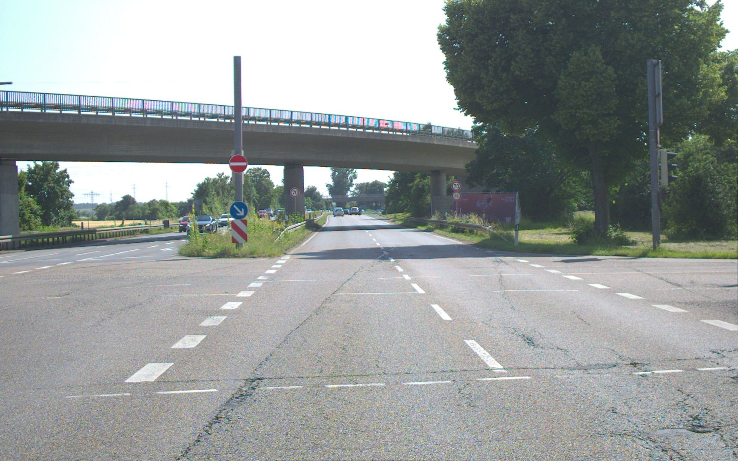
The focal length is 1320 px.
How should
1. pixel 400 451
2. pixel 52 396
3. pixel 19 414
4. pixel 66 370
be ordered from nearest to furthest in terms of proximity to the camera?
pixel 400 451
pixel 19 414
pixel 52 396
pixel 66 370

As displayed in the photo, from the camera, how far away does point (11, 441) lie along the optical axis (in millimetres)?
8623

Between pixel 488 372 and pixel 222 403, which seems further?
pixel 488 372

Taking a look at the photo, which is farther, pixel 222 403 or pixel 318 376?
pixel 318 376

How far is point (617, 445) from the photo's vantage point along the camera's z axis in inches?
338

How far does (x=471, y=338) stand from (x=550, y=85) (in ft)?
126

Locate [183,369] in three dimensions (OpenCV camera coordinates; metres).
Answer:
(-1.73, 1.36, 12.51)

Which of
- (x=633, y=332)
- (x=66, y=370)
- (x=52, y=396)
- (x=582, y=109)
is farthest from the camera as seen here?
(x=582, y=109)

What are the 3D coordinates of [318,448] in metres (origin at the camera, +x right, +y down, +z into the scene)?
(-0.31, 1.42, 8.47)

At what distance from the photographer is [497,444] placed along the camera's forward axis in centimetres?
866

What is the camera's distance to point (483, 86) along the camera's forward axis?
5298 cm

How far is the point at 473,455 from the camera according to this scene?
818 centimetres

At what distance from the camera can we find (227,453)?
827cm

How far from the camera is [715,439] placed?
903cm

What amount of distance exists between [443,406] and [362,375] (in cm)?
182

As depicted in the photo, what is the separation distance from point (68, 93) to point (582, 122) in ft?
99.6

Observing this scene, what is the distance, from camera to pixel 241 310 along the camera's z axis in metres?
20.0

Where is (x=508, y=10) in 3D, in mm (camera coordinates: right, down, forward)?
(5602, -8440, 51999)

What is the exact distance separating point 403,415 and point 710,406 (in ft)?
7.95

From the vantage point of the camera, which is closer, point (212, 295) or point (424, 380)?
point (424, 380)

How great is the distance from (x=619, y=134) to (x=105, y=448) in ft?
143

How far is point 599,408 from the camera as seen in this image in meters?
10.1

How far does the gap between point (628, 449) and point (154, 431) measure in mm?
3231
